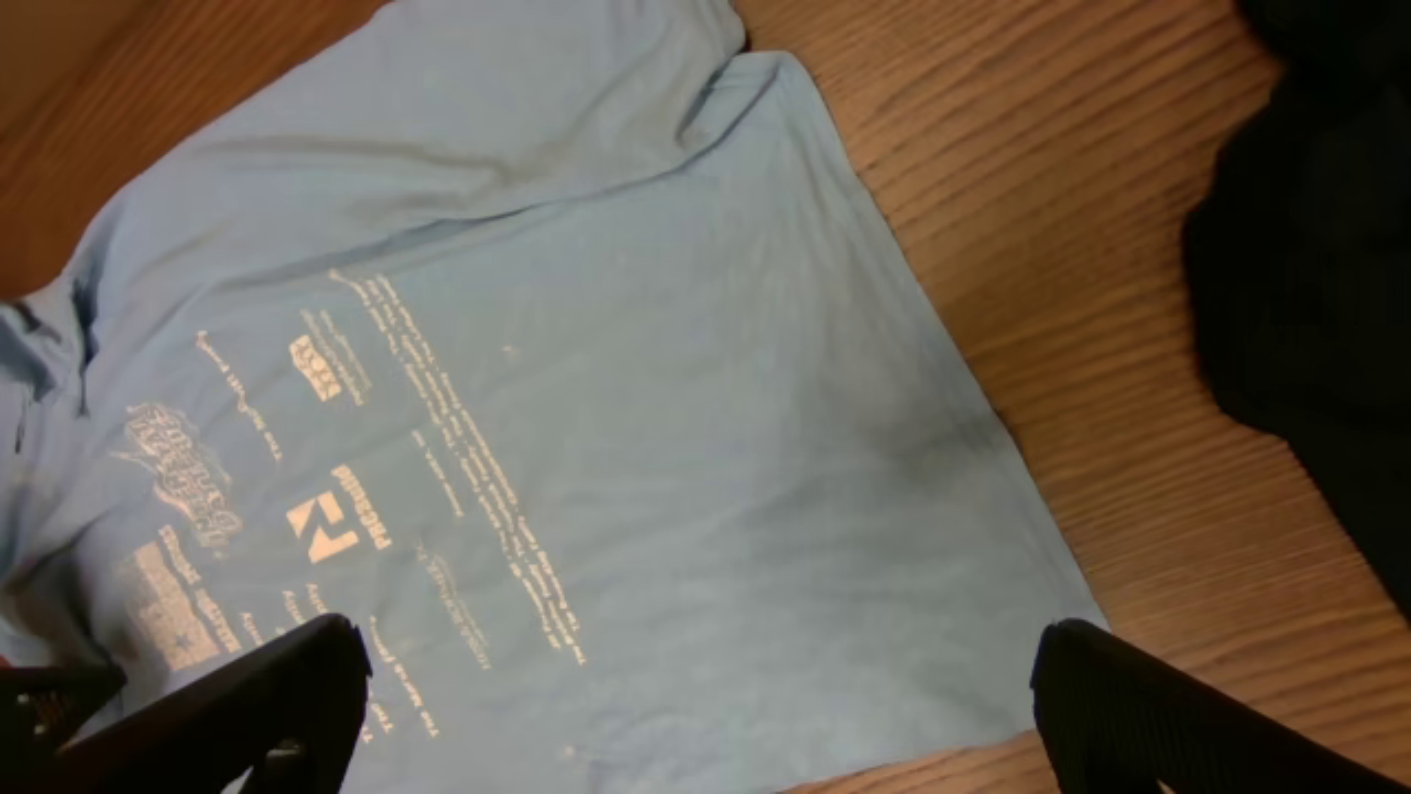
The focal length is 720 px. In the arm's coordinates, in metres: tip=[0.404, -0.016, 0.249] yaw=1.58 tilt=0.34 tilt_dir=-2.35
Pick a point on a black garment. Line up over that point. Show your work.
Black garment: pixel (1301, 223)
Where the gripper would land: (834, 371)
Offset right in the picture ≈ 0.154 m
Offset up in the picture ≈ 0.066 m
Picture right, in the arm's axes = (cos(yaw), sin(yaw)) = (cos(1.58), sin(1.58)) = (-0.009, 1.000)
Picture up, in the arm's axes = (-sin(yaw), cos(yaw)) = (-1.000, -0.009)
Move = offset right × picture right + offset up × picture up = 0.154 × (-0.009, 1.000) + 0.066 × (-1.000, -0.009) = (-0.067, 0.153) m
New position = tip + move = (0.404, -0.016) + (-0.067, 0.153) = (0.337, 0.137) m
Distance to move = √((-0.067)² + 0.153²) = 0.167 m
Lined up before the move (within 0.02 m)? 0.167 ≥ 0.02, so no
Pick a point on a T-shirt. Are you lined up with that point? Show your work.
T-shirt: pixel (488, 376)
Where the gripper would land: (834, 371)
Offset right in the picture ≈ -0.186 m
Offset up in the picture ≈ -0.011 m
Picture right, in the arm's axes = (cos(yaw), sin(yaw)) = (cos(1.58), sin(1.58)) = (-0.009, 1.000)
Picture up, in the arm's axes = (-sin(yaw), cos(yaw)) = (-1.000, -0.009)
Move = offset right × picture right + offset up × picture up = -0.186 × (-0.009, 1.000) + (-0.011) × (-1.000, -0.009) = (0.013, -0.186) m
New position = tip + move = (0.404, -0.016) + (0.013, -0.186) = (0.417, -0.202) m
Distance to move = √(0.013² + (-0.186)²) = 0.186 m
Lined up (within 0.02 m)? 0.186 ≥ 0.02, so no
